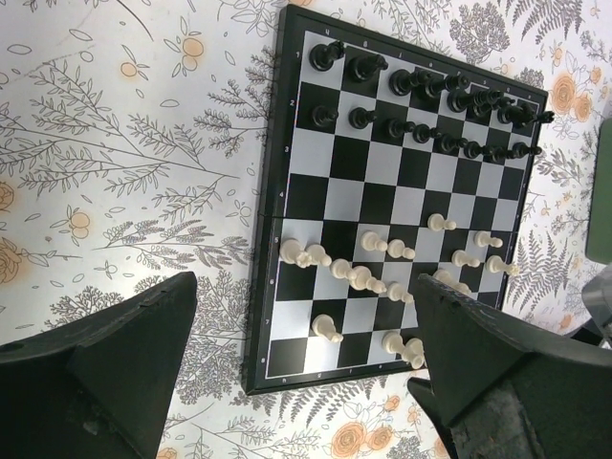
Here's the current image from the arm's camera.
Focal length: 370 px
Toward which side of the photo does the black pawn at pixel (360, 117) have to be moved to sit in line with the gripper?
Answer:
left
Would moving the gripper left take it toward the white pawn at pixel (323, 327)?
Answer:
no
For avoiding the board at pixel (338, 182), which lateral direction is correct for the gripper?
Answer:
left
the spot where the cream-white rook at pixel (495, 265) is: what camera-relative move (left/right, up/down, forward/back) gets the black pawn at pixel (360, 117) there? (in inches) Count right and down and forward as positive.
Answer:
(5.8, 4.6, 3.7)
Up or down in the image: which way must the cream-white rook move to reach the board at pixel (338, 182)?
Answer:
up
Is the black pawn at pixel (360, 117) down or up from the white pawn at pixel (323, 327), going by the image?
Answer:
up
